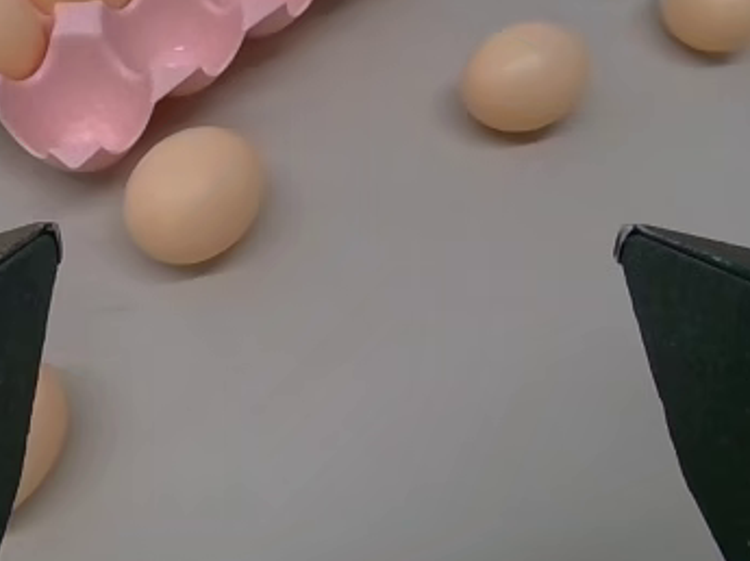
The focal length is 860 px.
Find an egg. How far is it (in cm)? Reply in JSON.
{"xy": [194, 194], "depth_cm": 24.3}
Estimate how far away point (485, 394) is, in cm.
23.9
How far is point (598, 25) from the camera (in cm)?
35.1
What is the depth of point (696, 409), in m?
0.09
